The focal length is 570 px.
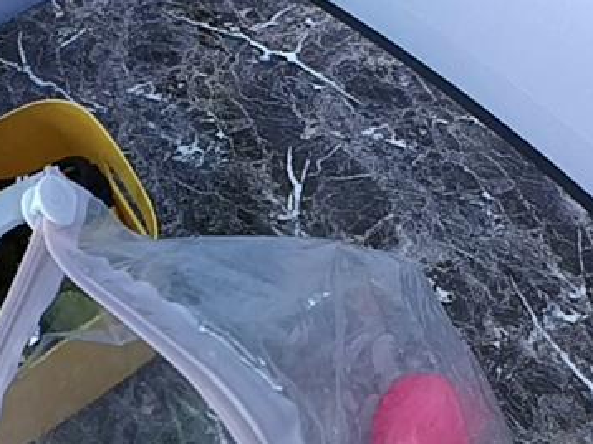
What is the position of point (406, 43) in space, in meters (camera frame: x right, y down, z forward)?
(0.122, -0.200, 0.607)

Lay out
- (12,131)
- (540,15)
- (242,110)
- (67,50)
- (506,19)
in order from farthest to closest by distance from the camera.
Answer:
(67,50) > (242,110) > (506,19) > (540,15) > (12,131)

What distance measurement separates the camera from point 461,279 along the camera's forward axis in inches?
17.25

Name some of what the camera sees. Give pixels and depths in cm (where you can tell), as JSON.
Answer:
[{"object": "pinkish zipper", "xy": [163, 325]}, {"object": "red round fruit", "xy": [421, 429], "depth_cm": 30.2}]

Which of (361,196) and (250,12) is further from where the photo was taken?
(250,12)

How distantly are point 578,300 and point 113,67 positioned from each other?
526mm

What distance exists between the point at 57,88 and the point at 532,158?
0.506 meters

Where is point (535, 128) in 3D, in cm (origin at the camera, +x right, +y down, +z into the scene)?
(23.3, -9.6, 51.9)

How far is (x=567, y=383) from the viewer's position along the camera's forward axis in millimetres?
385

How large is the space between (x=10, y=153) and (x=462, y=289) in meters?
0.379

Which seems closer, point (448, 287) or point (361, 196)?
point (448, 287)

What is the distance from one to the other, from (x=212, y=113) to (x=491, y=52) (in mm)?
278

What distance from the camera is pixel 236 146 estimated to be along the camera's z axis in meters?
0.523

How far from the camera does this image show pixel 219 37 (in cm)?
62.0

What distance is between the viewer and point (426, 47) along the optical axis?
587 mm

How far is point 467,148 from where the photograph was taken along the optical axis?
51.5 cm

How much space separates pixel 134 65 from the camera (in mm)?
600

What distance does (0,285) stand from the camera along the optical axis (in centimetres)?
29.2
